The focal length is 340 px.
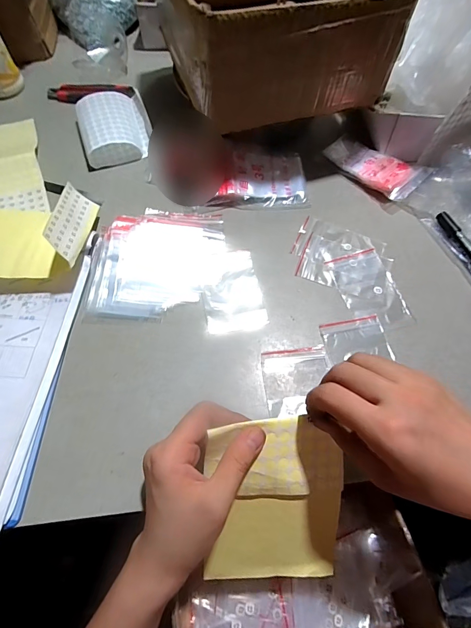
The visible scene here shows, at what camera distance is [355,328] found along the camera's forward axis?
381mm

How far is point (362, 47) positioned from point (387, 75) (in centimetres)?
6.3

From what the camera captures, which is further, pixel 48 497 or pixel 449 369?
pixel 449 369

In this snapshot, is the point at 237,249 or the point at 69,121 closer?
the point at 237,249

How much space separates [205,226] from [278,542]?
0.356m

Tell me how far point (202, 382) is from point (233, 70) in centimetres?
32.9

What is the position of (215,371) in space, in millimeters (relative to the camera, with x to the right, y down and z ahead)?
(-22, 61, 358)

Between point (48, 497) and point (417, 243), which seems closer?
point (48, 497)

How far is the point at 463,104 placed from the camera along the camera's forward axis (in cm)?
41.8

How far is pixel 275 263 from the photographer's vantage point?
1.374 ft

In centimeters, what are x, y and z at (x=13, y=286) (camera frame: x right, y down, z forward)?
(-26.0, -3.2, 39.6)

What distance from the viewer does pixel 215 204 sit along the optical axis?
45.4 centimetres

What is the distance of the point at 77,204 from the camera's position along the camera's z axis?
0.412 metres

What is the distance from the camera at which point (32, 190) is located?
1.513ft

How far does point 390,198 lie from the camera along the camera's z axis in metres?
0.456

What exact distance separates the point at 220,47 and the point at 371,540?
57.4 cm

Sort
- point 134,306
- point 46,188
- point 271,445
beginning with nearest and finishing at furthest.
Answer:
1. point 271,445
2. point 134,306
3. point 46,188

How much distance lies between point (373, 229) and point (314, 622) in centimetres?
45.4

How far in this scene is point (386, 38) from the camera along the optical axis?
0.375 m

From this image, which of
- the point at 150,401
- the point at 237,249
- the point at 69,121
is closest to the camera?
the point at 150,401

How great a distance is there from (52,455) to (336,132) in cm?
57.9

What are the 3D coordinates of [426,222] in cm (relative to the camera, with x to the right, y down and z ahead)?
(25.6, -12.3, 45.4)

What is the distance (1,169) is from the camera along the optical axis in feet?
1.515
